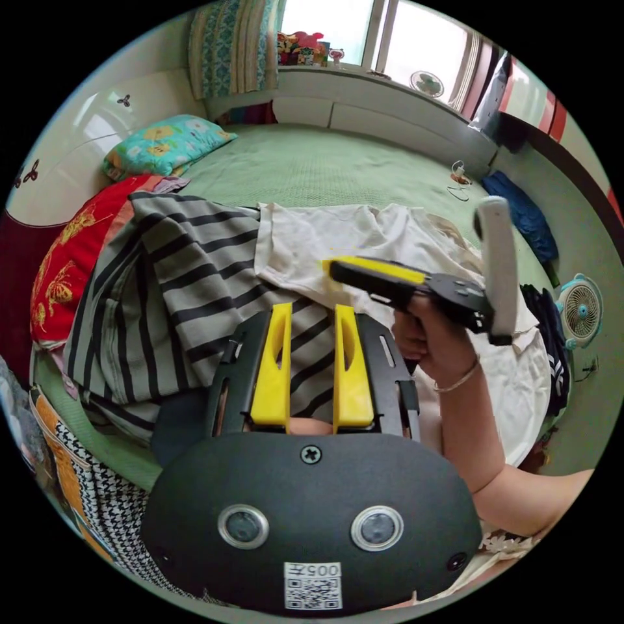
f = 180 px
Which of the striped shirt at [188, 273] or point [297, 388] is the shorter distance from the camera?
The striped shirt at [188, 273].

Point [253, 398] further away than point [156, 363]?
No.

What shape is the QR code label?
Roughly square

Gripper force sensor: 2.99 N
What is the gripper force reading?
2.99 N

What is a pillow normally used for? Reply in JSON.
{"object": "pillow", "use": "supporting the head while resting or sleeping"}

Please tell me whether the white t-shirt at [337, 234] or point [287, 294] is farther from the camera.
The white t-shirt at [337, 234].

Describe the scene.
A fisheye view shows a bed with a green cover in front of a bright window, with clothes and colorful bedding spread across it. A black gripper with yellow fingers is in the foreground, and a person's hand holds a similar device on the right. A fan stands off to the right side of the bed.

